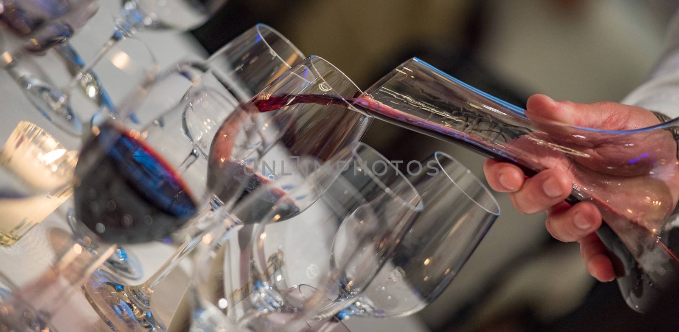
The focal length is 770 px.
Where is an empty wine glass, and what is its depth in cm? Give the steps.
Position in the image: (227, 79)
Edge pixels: (113, 270), (268, 28)
Apparent size = sqrt((268 - 113)^2 + (270 - 28)^2) = 287 px
True size: about 21.6 cm
Distance = focal length * true size / apparent size = 770 * 21.6 / 287 = 58.0 cm
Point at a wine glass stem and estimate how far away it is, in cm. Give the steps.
Position in the image: (176, 259)
Edge pixels: (134, 296), (228, 219)
Apparent size = sqrt((228 - 134)^2 + (296 - 219)^2) = 122 px
True size: about 8.5 cm
Distance = focal length * true size / apparent size = 770 * 8.5 / 122 = 53.6 cm
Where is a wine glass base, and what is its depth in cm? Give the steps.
Position in the image: (118, 257)
Edge pixels: (66, 217), (141, 277)
Apparent size = sqrt((141 - 66)^2 + (277 - 217)^2) = 96 px
True size: about 6.8 cm
Distance = focal length * true size / apparent size = 770 * 6.8 / 96 = 54.5 cm
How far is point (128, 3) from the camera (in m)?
0.671
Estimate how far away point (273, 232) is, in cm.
51.9
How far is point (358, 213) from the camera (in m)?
0.552
